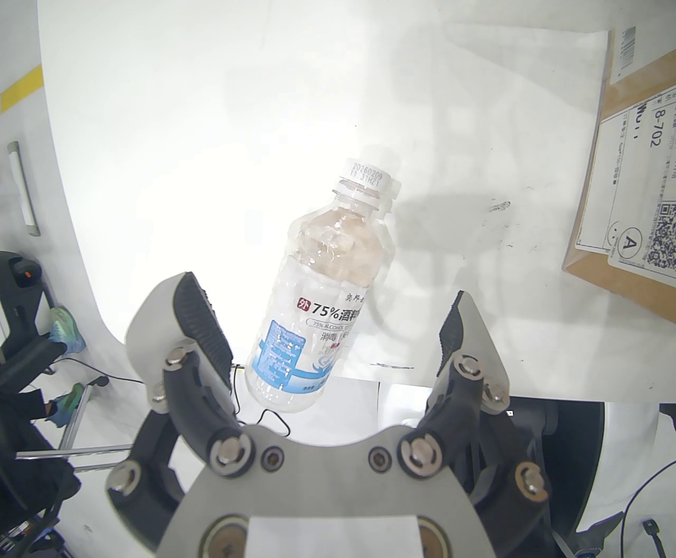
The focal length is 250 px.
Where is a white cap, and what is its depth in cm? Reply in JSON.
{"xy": [362, 183], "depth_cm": 14.0}
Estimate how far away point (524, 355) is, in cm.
18.4
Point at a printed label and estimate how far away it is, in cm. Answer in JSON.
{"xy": [313, 313], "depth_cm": 15.1}
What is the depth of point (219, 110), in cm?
19.4
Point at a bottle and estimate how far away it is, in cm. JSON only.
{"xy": [334, 254], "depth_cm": 14.5}
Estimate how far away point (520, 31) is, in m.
0.133
